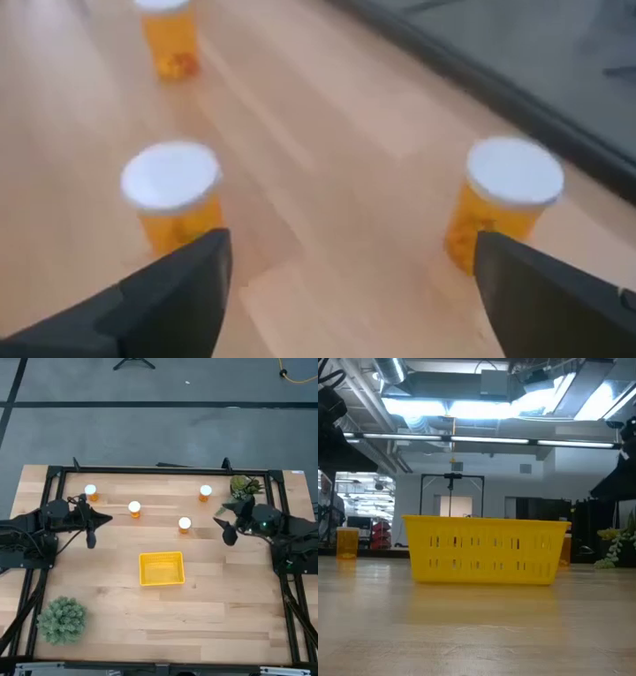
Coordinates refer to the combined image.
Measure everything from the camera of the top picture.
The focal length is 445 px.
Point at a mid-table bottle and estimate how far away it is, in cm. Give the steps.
Pixel: (172, 197)
Opposite edges: (137, 210), (220, 169)
Size in pixels = sqrt((220 - 137)^2 + (210 - 169)^2) = 93 px
True size: about 4.0 cm
Depth = focal length * true size / size in pixels = 445 * 4.0 / 93 = 19.1 cm
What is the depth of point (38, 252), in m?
0.251
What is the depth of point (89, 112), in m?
0.342
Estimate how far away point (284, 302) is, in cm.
23.1
